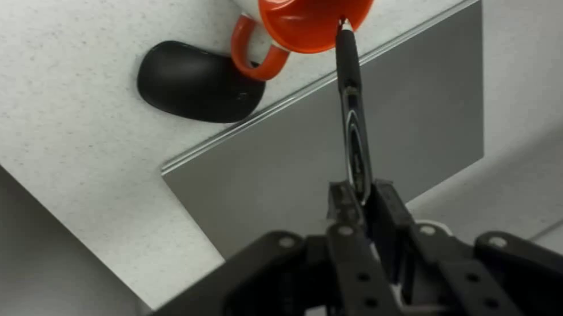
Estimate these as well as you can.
How far is point [44, 193] from where the picture was taken, in inches? Reply in plain English. Answer: Around 14.8 in.
At what distance from the camera does point [101, 175] appear, in inches? Reply in plain English. Answer: Depth: 15.3 in.
Does point [27, 151] fall at a range of less than 27 in from the camera? Write 1 for yes and 0 for no. Answer: 1
From where the camera stands, is point [522, 136] or point [311, 157] closer? Reply in plain English. Answer: It's point [311, 157].
Are the camera and point [363, 81] separated by more than 12 in? Write 1 for yes and 0 for no. Answer: 1
I want to know how far point [454, 42] is from point [311, 157]. Measure in inches. Reply in plain English. Answer: The distance is about 7.5 in.
Point [101, 175] from point [27, 151], distance, in inches? Reply in plain English. Answer: approx 2.5 in
